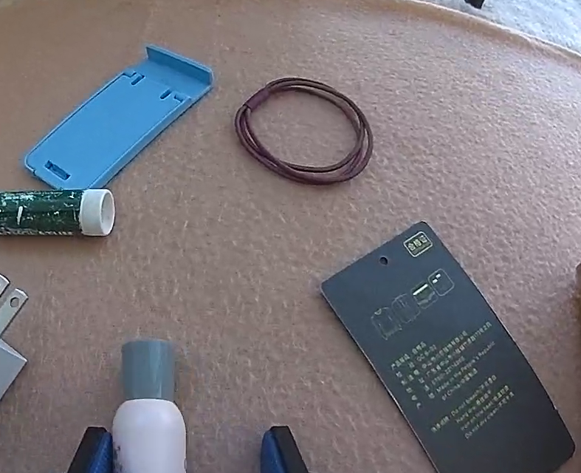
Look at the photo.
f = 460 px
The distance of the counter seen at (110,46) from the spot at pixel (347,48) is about 11.2cm.
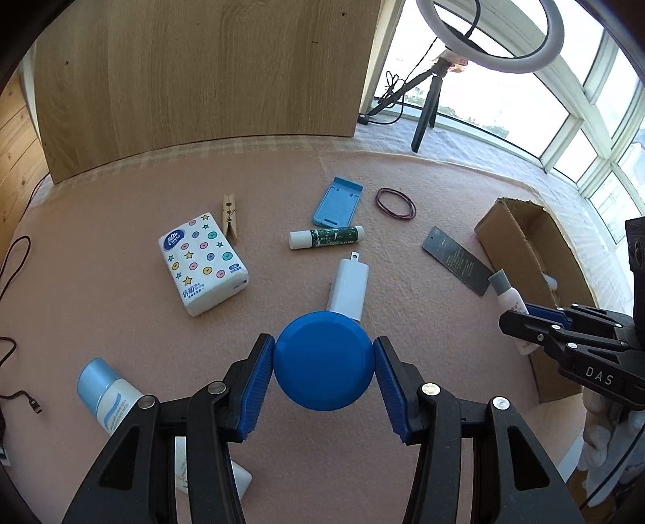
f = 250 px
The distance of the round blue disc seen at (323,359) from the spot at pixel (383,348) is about 2.8cm.
